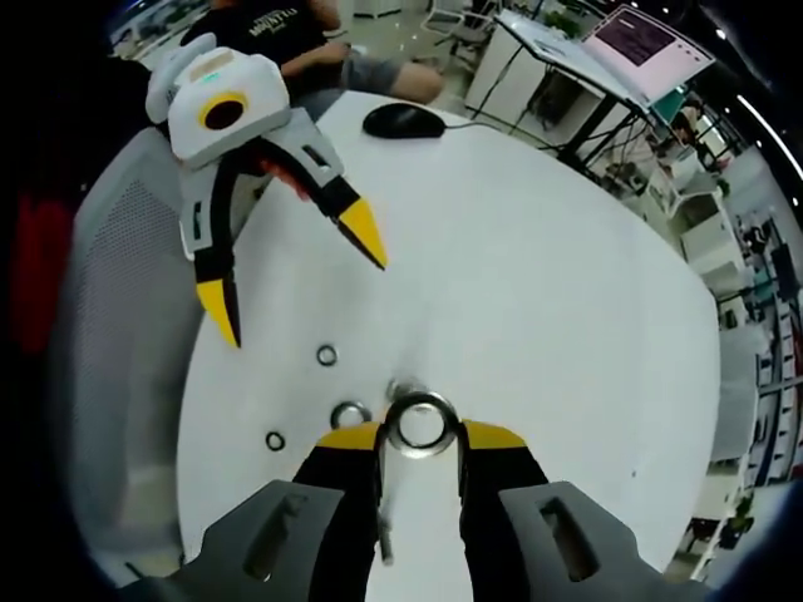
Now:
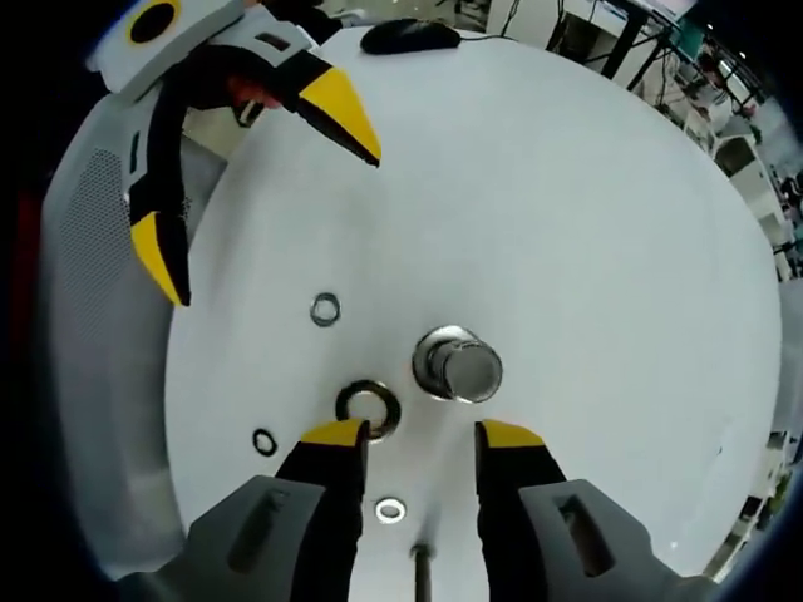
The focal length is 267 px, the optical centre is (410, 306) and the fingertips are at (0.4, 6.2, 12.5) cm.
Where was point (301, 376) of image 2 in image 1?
[308, 397]
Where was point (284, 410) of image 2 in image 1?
[293, 419]
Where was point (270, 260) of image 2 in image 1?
[286, 312]
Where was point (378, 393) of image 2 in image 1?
[360, 410]
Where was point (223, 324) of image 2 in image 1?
[245, 355]
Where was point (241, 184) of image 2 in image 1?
[260, 242]
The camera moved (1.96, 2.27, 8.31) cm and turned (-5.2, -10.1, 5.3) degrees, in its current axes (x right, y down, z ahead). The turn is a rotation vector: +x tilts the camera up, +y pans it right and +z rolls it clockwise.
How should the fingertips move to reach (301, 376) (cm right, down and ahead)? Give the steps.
Same point in image 1: (308, 397)
Lens distortion: small
Without the rotation = (308, 397) rotated by (5.2, 10.1, -5.3) degrees = (368, 373)
Parallax in x = 368 - 301 = 67 px
Pixels from centre = 368 - 410 = -42 px
Depth = (focal length * move right - pixels from centre * move ahead) / parallax = (267 * 1.96 - (-42) * 8.31) / 67 = (523.32 - (-349.02)) / 67 = 872.34 / 67 = 13.0 cm
Right of the camera ≈ -5.8 cm
Down from the camera ≈ 3.7 cm
From the fingertips = (right, down, depth) - fingertips = (-5.8, 3.7, 13.0) - (0.4, 6.2, 12.5) = (-6.2, -2.5, 0.5) cm
Would the fingertips close on that exact spot? no
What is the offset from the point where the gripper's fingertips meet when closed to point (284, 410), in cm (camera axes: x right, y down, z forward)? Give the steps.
Same point in image 1: (293, 419)
Lens distortion: significant, but it mostly cancels in the depth
Without the rotation = (293, 419) rotated by (5.2, 10.1, -5.3) degrees = (357, 393)
Parallax in x = 357 - 284 = 73 px
Pixels from centre = 357 - 410 = -53 px
Depth = (focal length * move right - pixels from centre * move ahead) / parallax = (267 * 1.96 - (-53) * 8.31) / 73 = (523.32 - (-440.43)) / 73 = 963.75 / 73 = 13.2 cm
Right of the camera ≈ -7.2 cm
Down from the camera ≈ 5.9 cm
From the fingertips = (right, down, depth) - fingertips = (-7.2, 5.9, 13.2) - (0.4, 6.2, 12.5) = (-7.6, -0.3, 0.7) cm
Would the fingertips close on that exact spot? no
